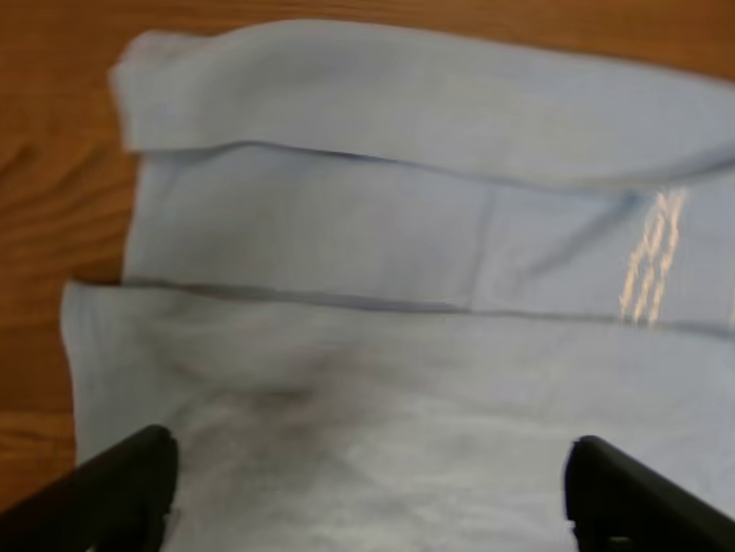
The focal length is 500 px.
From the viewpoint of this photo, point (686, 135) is 24.7 centimetres away.
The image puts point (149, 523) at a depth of 8.5 centimetres.
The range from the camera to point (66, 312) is 22.7 centimetres.
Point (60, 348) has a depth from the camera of 22.8 centimetres.
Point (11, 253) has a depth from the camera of 22.1 centimetres.
